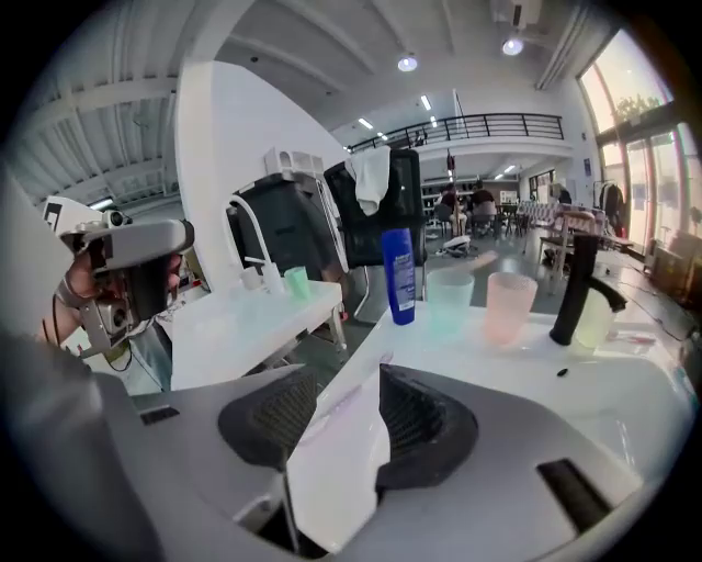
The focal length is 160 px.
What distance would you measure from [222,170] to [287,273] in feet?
6.45

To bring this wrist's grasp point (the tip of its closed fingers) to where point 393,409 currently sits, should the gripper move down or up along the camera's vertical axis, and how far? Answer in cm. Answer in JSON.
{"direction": "down", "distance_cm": 2.5}

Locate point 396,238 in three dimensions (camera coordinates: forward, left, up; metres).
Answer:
(0.258, -0.081, 0.076)

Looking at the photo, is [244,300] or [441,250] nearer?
[244,300]

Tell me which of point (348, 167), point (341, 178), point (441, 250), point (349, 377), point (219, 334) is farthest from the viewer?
point (441, 250)

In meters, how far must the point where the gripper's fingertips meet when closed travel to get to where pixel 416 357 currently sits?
0.18

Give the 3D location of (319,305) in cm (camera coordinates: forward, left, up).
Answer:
(45.3, 7.5, -5.6)

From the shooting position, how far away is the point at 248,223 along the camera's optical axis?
0.94 metres

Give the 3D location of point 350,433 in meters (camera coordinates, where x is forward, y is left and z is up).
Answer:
(0.149, -0.004, -0.165)

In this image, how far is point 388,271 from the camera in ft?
0.91

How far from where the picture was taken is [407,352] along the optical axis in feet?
0.81

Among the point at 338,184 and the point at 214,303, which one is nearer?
the point at 214,303

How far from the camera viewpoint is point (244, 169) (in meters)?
1.61

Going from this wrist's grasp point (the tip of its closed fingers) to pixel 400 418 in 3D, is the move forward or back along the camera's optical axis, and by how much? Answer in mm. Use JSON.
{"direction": "back", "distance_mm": 26}

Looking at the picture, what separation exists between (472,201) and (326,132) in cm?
329.2

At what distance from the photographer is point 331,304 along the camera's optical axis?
489mm

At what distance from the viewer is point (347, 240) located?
40.13 inches

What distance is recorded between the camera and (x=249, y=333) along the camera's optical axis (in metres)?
0.36

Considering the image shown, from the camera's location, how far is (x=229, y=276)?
960 mm

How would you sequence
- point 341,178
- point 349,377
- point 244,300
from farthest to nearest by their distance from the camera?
1. point 341,178
2. point 244,300
3. point 349,377

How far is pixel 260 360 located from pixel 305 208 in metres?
0.87

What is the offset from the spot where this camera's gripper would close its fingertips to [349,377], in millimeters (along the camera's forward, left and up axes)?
(119, -11, -81)

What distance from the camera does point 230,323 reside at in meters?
0.43

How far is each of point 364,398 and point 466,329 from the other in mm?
216

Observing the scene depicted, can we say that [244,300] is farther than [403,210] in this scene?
No

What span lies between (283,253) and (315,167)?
2198 mm

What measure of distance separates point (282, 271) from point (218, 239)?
0.47 metres
